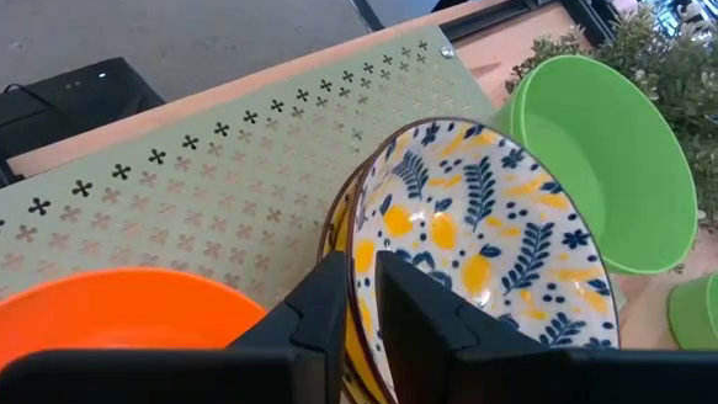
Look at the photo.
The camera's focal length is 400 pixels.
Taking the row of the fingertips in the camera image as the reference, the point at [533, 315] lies below it.
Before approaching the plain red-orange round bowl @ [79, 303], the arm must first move 0.08 m left and 0.01 m down.
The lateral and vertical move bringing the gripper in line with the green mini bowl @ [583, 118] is 0.14 m right and 0.02 m up.
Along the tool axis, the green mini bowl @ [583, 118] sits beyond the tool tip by 0.14 m.
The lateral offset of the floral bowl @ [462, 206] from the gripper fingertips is 0.05 m right.
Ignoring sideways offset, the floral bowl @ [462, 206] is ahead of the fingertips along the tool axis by 0.07 m.
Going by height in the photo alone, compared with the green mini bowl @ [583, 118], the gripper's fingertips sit lower.
